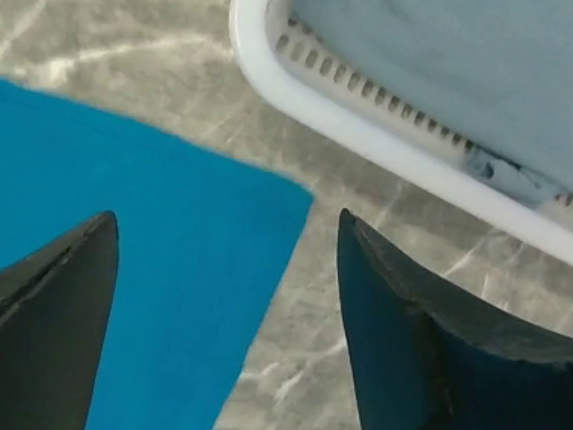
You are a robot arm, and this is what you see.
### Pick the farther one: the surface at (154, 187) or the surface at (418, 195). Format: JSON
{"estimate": "surface at (418, 195)"}

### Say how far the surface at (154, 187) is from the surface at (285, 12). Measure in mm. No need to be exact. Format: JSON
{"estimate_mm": 118}

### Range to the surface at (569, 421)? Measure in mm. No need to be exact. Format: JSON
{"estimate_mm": 51}

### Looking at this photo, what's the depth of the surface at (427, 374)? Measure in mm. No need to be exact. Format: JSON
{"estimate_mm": 77}

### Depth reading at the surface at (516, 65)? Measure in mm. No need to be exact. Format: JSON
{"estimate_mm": 355}

